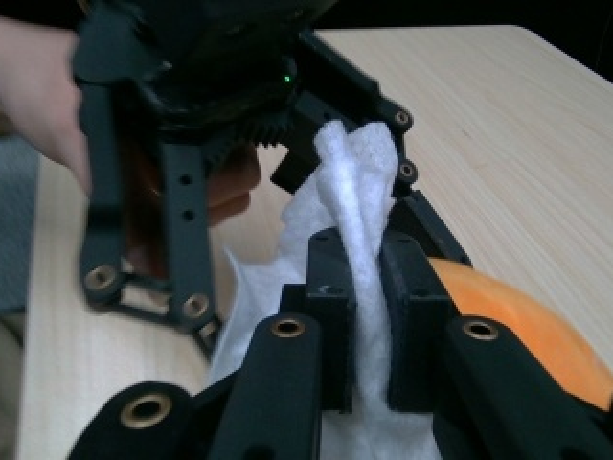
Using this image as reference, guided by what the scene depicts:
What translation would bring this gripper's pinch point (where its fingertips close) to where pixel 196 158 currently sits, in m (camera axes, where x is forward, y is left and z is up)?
(0.004, 0.042, 0.026)

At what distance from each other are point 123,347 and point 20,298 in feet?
2.964

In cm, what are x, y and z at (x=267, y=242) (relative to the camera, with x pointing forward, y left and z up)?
(26.7, 2.5, -0.8)

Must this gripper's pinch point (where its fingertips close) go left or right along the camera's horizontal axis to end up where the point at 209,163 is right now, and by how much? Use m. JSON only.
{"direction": "left", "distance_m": 0.041}

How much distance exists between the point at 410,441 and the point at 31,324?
8.32 inches

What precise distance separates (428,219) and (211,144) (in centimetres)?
7.7

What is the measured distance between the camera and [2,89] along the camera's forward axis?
0.160 meters

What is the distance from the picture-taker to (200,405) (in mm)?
62

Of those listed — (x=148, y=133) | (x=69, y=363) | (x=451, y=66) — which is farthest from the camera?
(x=451, y=66)

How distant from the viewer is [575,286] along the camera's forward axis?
0.871 ft

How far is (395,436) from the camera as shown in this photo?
78mm

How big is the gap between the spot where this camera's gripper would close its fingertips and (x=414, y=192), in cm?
5.0

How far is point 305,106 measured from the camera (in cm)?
13.8

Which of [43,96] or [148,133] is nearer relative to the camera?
[148,133]

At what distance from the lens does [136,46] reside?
114 millimetres

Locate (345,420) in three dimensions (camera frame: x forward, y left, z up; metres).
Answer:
(0.079, -0.007, -0.036)

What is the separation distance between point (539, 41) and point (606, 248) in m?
0.390

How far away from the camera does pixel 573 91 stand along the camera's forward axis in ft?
1.511

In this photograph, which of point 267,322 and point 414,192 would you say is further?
point 414,192

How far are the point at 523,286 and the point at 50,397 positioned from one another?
26.8 cm

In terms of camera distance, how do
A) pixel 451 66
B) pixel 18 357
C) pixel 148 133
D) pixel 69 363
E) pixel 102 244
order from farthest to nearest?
1. pixel 451 66
2. pixel 18 357
3. pixel 69 363
4. pixel 148 133
5. pixel 102 244

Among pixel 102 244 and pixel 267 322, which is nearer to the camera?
pixel 267 322

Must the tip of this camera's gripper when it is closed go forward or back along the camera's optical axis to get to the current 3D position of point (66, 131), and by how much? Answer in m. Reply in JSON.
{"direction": "forward", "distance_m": 0.032}

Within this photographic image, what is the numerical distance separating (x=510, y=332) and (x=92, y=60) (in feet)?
0.384

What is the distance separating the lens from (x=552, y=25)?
3.791ft

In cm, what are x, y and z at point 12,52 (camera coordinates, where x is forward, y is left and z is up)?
(15.7, 10.9, 6.6)

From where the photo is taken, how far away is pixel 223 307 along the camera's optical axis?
0.761 ft
